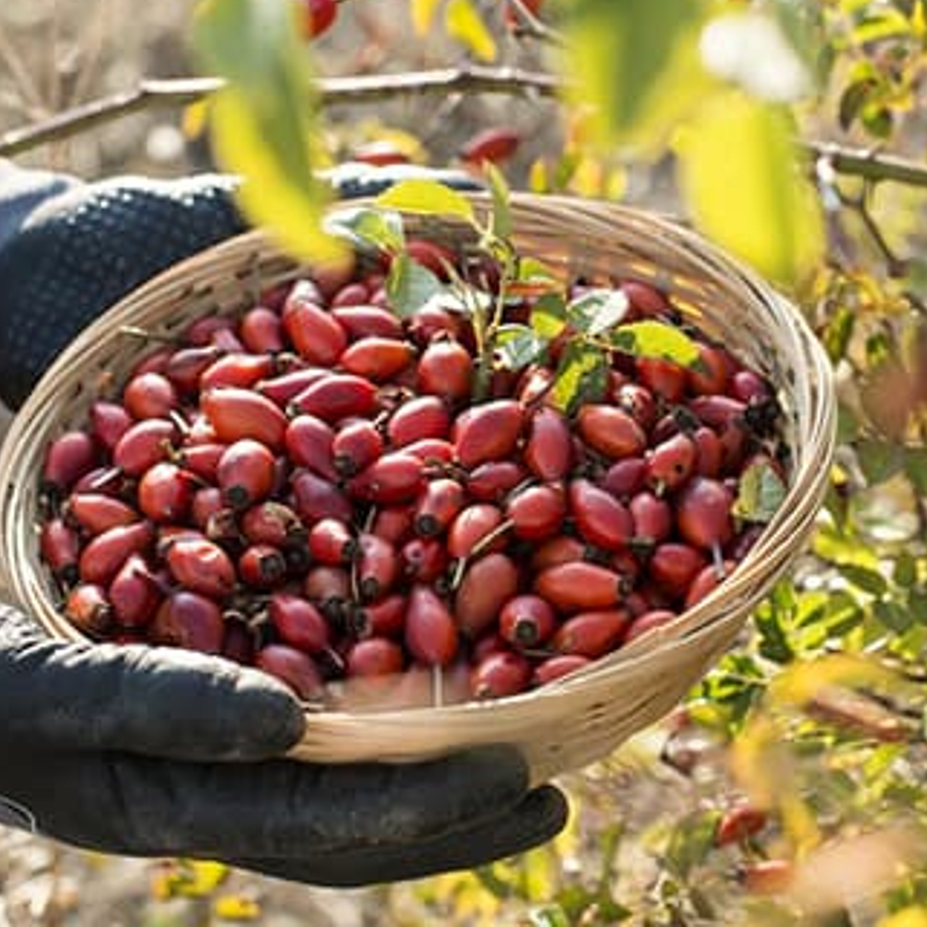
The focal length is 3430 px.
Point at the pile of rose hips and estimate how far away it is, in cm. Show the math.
Location: (402, 495)
Endpoints: (44, 506), (778, 483)
Span in the image = √((778 − 44)² + (506 − 483)²) = 734 px
Actual span ≈ 19.9 cm
Distance from the camera = focal length × actual span ÷ span in the image = 3430 × 19.9 ÷ 734 = 93.0 cm
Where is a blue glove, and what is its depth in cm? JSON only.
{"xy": [18, 258], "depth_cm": 108.0}
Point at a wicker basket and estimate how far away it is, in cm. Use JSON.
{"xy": [570, 252], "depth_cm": 102.2}
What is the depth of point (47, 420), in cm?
99.5
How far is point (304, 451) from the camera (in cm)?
94.2
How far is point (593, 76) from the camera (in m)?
0.524
